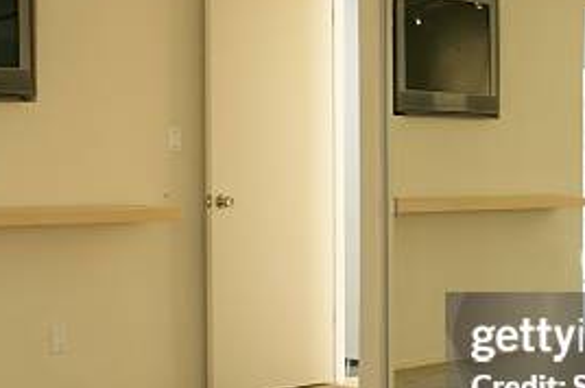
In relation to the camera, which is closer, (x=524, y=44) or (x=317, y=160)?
(x=524, y=44)

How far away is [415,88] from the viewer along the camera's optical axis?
5.40m

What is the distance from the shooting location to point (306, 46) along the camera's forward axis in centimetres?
633

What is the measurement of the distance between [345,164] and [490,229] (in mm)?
1491

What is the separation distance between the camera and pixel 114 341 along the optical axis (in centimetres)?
581

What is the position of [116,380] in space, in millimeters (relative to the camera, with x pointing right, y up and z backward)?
(-773, -822, -5817)

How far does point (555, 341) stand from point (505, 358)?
0.89ft

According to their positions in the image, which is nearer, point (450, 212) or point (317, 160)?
point (450, 212)

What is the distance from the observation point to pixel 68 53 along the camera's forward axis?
565 centimetres

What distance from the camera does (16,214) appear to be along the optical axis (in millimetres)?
5184

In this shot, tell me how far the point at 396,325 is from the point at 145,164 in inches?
53.2

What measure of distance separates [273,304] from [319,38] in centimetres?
130

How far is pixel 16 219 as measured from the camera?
5.16 meters

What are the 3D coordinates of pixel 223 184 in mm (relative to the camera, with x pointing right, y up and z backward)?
(-315, 45, -6065)

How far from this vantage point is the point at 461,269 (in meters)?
5.29

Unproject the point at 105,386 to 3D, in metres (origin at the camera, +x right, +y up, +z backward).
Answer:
(-0.82, -0.85, -5.78)

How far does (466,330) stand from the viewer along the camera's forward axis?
5.30m

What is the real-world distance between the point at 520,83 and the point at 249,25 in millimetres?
1560

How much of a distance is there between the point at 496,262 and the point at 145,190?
5.49 feet

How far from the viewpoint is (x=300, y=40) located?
20.7ft

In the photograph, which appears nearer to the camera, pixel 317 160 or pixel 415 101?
pixel 415 101
